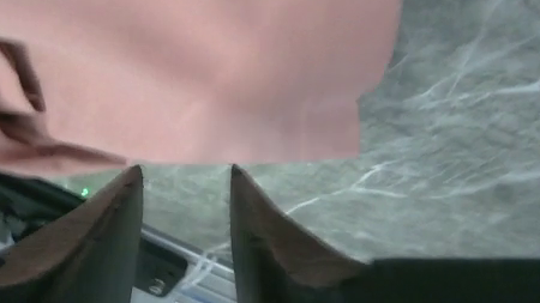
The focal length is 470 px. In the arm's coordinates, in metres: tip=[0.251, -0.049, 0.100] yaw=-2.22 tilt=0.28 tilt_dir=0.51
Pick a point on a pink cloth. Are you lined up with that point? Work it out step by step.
Pink cloth: at (84, 1)
Going straight down, the gripper lands at: (243, 24)
Error right in the image ~ -0.078 m
Error up in the image ~ 0.001 m
Image right, in the arm's axes = (cos(yaw), sin(yaw)) = (cos(-2.22), sin(-2.22)) = (-0.605, -0.797)
Image up, in the arm's axes = (-sin(yaw), cos(yaw)) = (0.797, -0.605)
Move = error right * image right + error up * image up = -0.078 * (-0.605, -0.797) + 0.001 * (0.797, -0.605) = (0.048, 0.062) m
Target = tip + move = (0.251, -0.049) + (0.048, 0.062) = (0.299, 0.013) m
Length of the move = sqrt(0.048**2 + 0.062**2) = 0.078 m
Lined up (within 0.02 m)? 0.078 >= 0.02, so no
